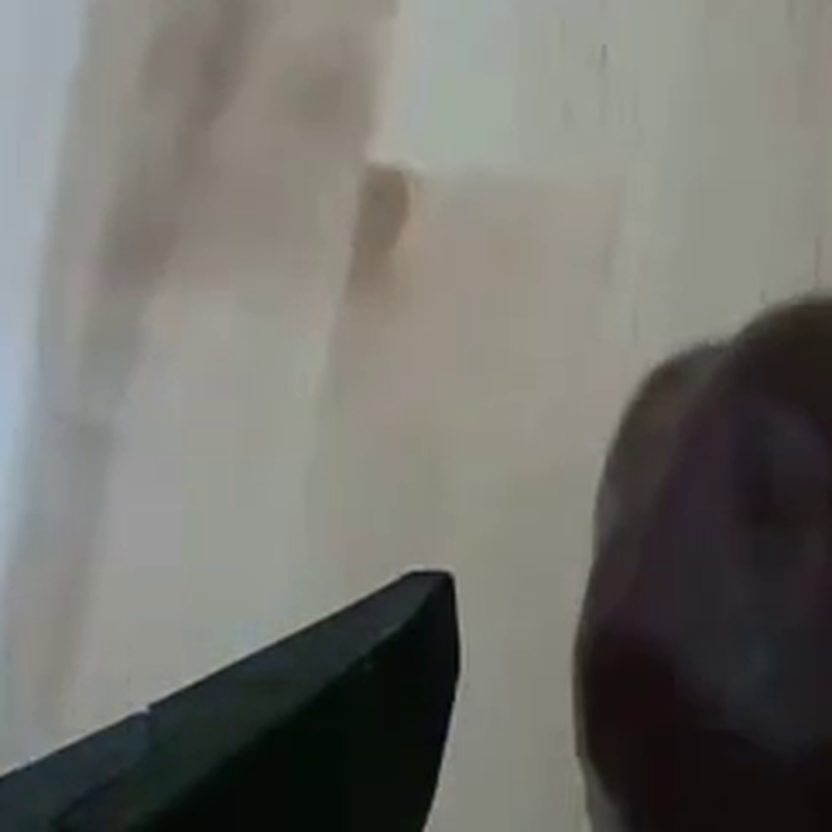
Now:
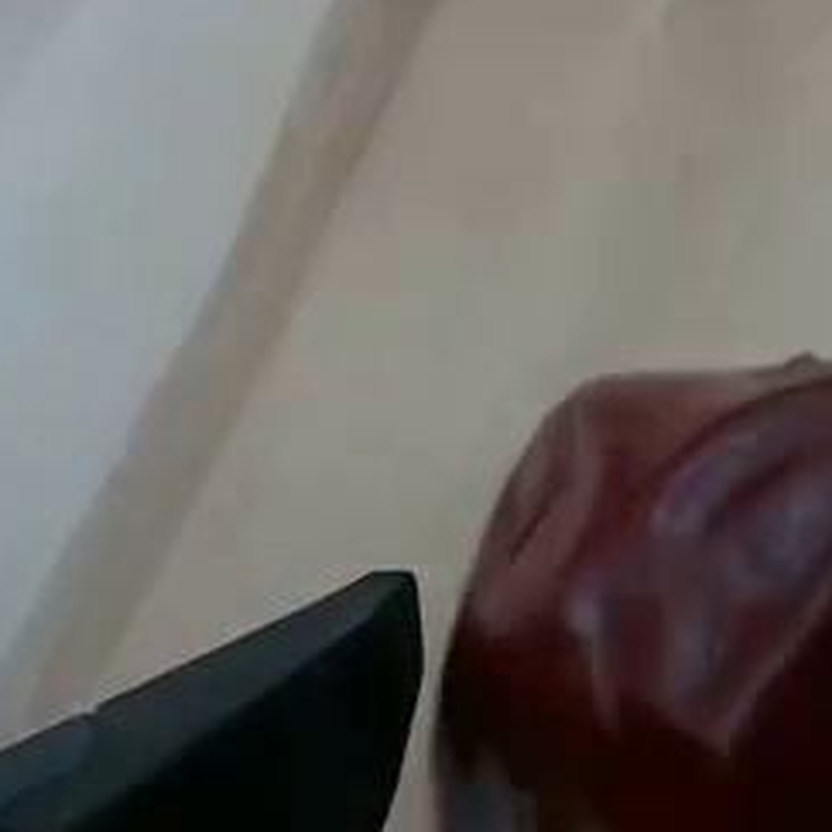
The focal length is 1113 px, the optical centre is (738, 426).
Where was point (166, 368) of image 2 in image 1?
out of view
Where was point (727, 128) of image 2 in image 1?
[400, 511]
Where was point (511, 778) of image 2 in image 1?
on the gripper
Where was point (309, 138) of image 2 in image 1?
[28, 607]
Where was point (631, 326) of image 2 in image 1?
hidden
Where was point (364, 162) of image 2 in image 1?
[80, 622]
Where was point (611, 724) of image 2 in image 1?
on the gripper
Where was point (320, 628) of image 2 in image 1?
on the gripper
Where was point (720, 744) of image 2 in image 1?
moved
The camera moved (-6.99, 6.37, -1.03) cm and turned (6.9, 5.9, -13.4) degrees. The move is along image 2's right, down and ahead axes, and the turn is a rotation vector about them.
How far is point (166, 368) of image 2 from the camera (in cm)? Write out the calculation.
In image 1: out of view, so can't triangulate
Depth by eye ≈ 15.8 cm
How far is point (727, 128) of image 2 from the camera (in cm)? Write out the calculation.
In image 1: (400, 511)
Lens distortion: small
Without the rotation = (400, 511) rotated by (-6.9, -5.9, 13.4) degrees = (239, 553)
Parallax in x = 239 - 727 = -488 px
Pixels from centre = 239 - 738 = -499 px
Depth = (focal length × move right - pixels from centre × move ahead) / parallax = (1113 × (-6.99) - (-499) × (-1.03)) / (-488) = (-7779.87 - 513.97) / (-488) = -8293.84 / (-488) = 17.0 cm
